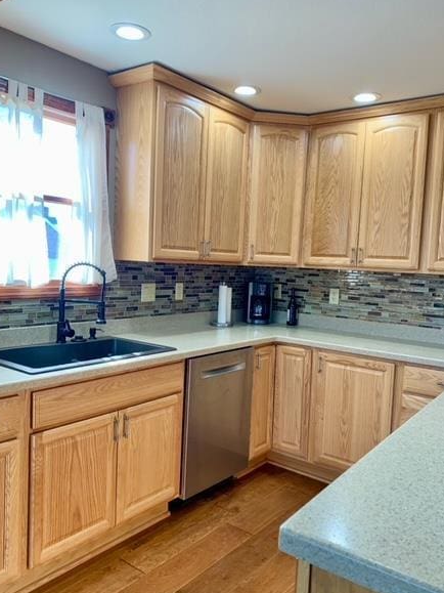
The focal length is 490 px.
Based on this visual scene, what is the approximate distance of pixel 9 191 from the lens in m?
2.23

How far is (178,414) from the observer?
7.94 ft

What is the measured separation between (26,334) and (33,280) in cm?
26

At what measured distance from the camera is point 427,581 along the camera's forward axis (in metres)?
0.71

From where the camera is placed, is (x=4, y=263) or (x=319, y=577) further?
(x=4, y=263)

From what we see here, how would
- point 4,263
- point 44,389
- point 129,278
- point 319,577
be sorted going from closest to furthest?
1. point 319,577
2. point 44,389
3. point 4,263
4. point 129,278

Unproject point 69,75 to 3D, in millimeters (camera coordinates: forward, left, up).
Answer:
(2450, 758, 1095)

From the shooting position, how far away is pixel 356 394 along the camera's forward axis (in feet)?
9.05

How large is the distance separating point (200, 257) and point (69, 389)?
123 centimetres

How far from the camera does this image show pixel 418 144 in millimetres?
2813

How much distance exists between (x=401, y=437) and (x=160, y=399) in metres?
1.27

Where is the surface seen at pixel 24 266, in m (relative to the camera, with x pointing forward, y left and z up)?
(2.30, 0.93, 0.14)

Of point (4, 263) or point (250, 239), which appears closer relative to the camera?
point (4, 263)

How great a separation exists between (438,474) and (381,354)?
63.6 inches

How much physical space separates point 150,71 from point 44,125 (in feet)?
1.95

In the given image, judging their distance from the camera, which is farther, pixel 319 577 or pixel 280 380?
pixel 280 380

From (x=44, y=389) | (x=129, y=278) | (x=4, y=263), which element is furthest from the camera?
(x=129, y=278)

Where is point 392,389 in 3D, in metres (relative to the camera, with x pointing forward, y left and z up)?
(2.64, -0.92, -0.50)

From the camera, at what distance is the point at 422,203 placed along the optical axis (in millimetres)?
2815

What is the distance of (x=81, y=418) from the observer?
6.43 feet

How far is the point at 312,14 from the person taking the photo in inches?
74.7

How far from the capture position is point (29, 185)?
230cm

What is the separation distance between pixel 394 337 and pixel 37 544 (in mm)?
2329
